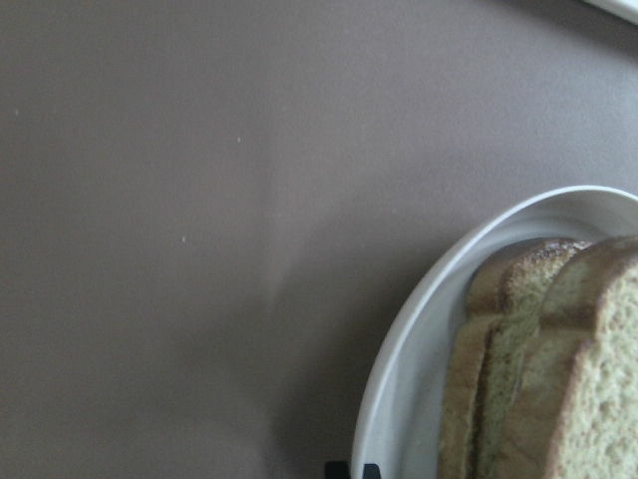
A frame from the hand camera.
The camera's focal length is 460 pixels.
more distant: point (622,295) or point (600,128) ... Point (600,128).
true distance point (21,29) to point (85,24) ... 2 cm.
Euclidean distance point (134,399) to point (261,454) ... 5 cm.
